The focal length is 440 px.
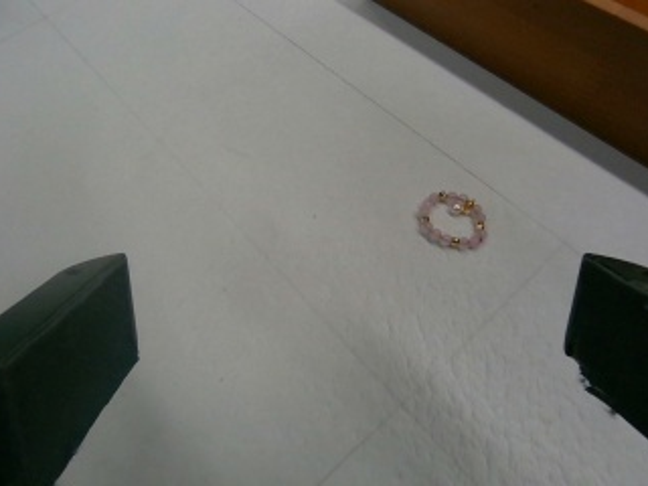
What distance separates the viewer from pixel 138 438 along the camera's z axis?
15.5 cm

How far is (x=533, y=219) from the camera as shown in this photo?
184 millimetres

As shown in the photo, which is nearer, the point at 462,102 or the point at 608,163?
the point at 608,163

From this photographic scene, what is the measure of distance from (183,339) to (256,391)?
0.118 feet

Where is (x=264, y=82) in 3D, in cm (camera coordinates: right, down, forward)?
(-3.1, -8.4, 22.9)

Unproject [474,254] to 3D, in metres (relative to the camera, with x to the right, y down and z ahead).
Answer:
(0.060, 0.004, 0.179)

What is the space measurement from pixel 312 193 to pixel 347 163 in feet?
0.073

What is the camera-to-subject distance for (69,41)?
0.835 ft

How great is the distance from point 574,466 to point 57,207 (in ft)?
0.758

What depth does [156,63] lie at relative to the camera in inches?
9.49

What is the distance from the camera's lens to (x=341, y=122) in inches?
8.40

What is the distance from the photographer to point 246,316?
173 mm

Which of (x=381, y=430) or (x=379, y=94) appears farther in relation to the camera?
(x=379, y=94)

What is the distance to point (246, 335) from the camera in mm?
169

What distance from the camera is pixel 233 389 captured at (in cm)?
16.1

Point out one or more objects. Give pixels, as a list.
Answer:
- bead ring (454,219)

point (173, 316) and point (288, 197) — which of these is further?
point (288, 197)
